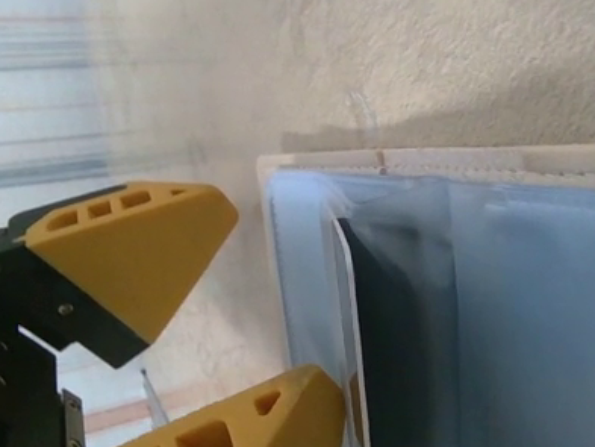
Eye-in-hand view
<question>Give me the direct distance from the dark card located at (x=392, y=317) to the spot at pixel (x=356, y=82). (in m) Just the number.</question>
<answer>0.052</answer>
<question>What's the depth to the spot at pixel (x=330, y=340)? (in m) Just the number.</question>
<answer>0.134</answer>
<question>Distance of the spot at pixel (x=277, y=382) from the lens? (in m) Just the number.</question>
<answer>0.122</answer>
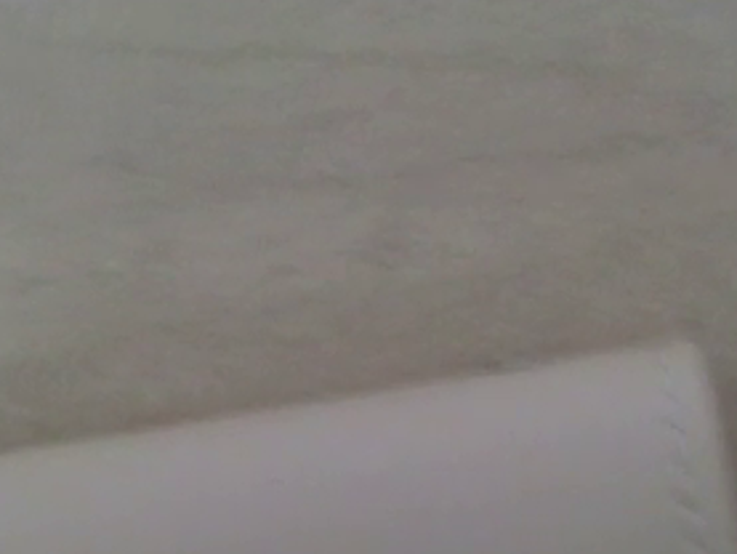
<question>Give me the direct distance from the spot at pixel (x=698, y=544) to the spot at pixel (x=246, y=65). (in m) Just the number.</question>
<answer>0.065</answer>
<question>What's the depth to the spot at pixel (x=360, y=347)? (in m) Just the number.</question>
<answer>0.108</answer>
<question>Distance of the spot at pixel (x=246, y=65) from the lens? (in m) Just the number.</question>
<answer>0.107</answer>
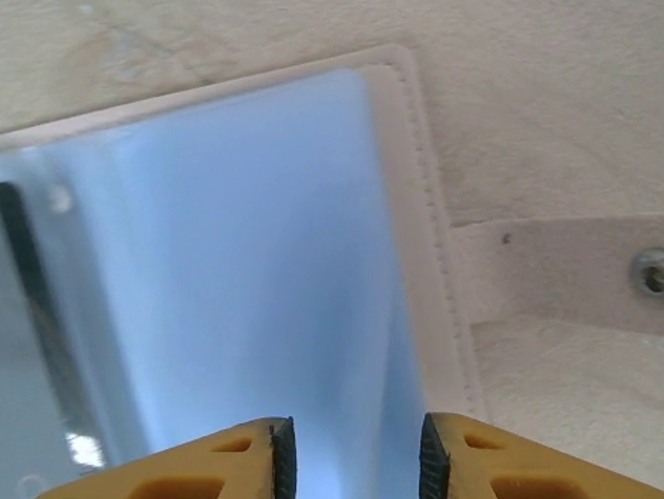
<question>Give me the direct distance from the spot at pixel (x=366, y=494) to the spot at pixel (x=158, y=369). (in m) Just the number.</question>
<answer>0.055</answer>
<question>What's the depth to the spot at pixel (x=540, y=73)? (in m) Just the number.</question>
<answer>0.120</answer>
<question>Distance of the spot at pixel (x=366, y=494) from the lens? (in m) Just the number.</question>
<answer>0.130</answer>
